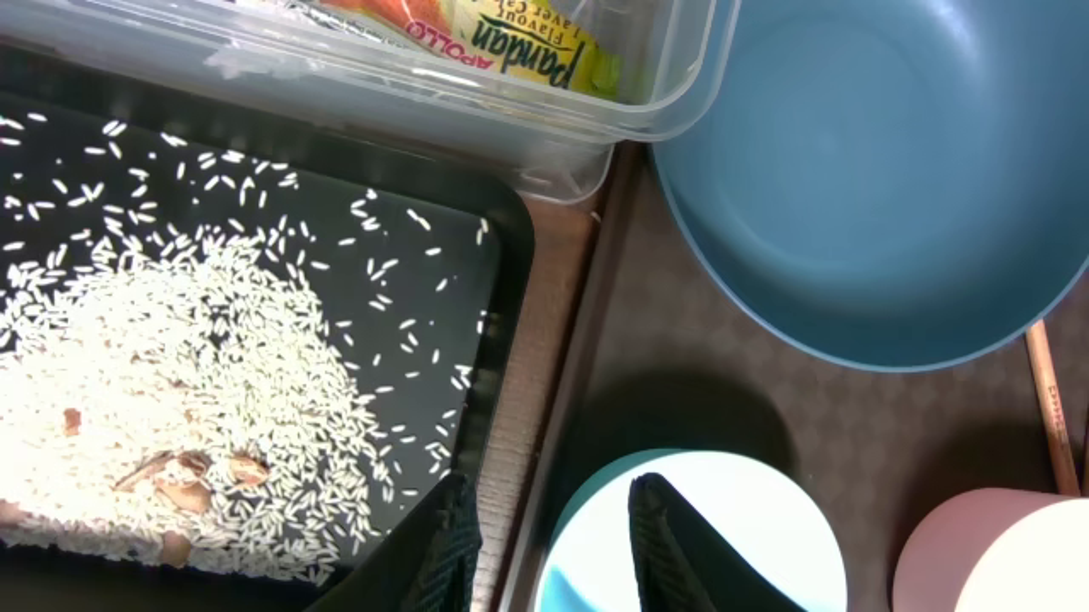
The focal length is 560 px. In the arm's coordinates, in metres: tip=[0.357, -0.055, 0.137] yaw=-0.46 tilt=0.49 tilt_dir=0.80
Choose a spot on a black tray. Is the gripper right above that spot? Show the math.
Black tray: pixel (426, 187)
Spot straight below the gripper: (495, 390)
Offset right in the picture ≈ -0.029 m
Offset up in the picture ≈ 0.083 m
Picture right, in the arm's axes = (cos(yaw), sin(yaw)) = (cos(-0.46), sin(-0.46)) = (0.896, -0.444)
Picture up, in the arm's axes = (-sin(yaw), cos(yaw)) = (0.444, 0.896)
Move = offset right * picture right + offset up * picture up = -0.029 * (0.896, -0.444) + 0.083 * (0.444, 0.896) = (0.011, 0.087) m
Goal = tip + move = (0.357, -0.055) + (0.011, 0.087) = (0.368, 0.032) m
Distance to move = sqrt(0.011^2 + 0.087^2) = 0.088 m
Lined up (within 0.02 m)? 0.088 >= 0.02, so no
